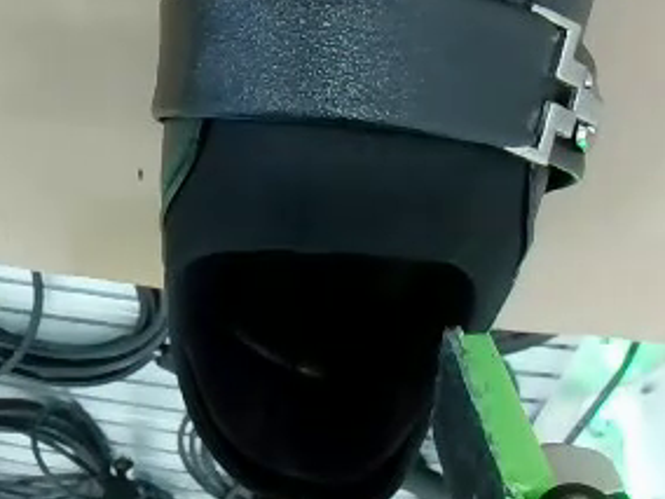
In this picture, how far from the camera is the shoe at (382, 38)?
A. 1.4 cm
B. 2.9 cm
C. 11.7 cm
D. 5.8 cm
C
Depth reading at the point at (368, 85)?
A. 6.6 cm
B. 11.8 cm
B
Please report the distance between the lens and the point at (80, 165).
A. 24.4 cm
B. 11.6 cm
A
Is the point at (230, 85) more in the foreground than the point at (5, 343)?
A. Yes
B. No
A
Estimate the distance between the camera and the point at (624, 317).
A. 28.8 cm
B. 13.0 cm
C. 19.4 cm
A
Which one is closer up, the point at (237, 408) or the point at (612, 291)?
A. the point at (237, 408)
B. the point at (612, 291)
A
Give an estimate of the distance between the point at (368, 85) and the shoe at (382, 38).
0.7 cm.
